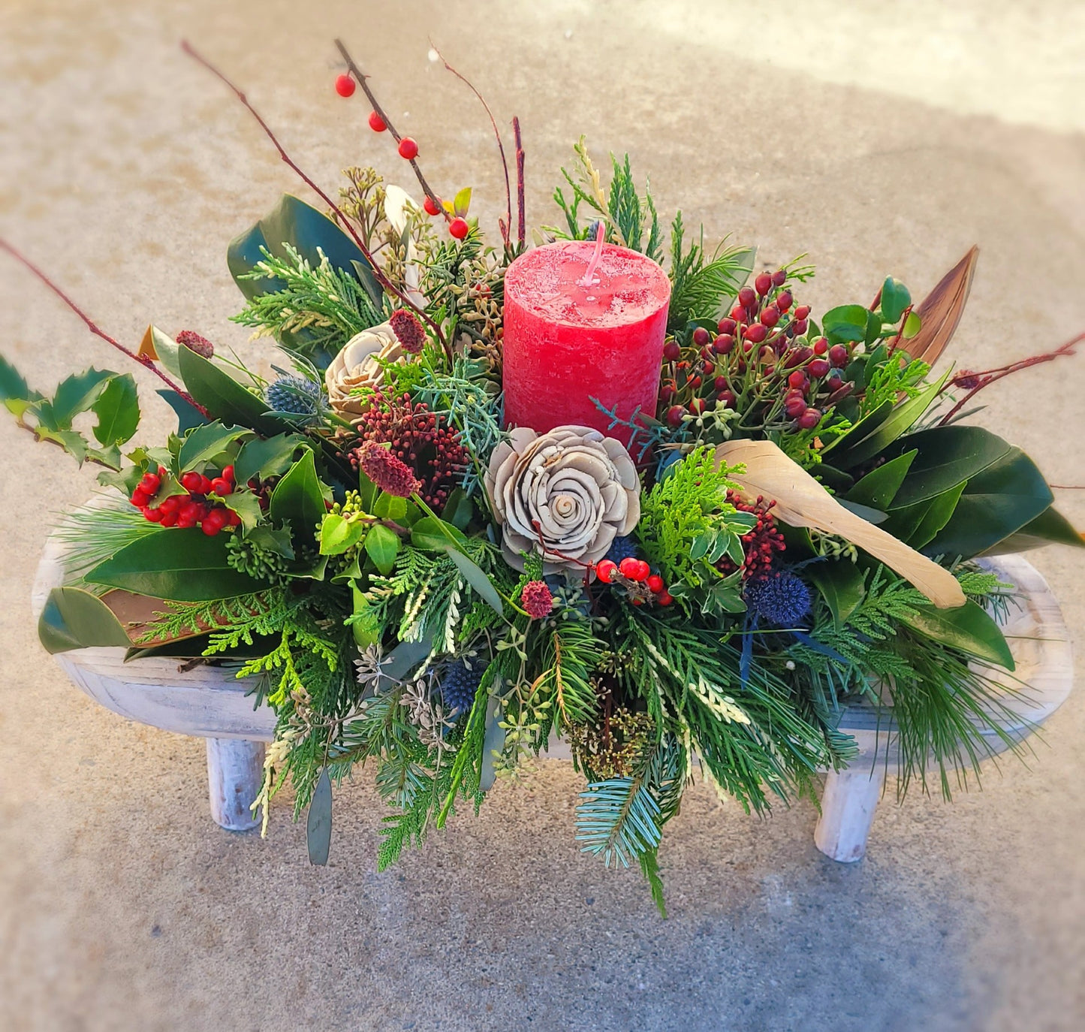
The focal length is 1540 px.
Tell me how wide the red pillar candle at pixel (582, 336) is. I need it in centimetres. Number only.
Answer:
7.4
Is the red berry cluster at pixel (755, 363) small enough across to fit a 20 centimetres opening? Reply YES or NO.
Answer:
YES
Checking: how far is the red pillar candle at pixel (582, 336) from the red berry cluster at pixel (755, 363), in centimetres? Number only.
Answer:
9.0
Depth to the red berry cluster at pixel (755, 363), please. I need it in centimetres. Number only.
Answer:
71.6
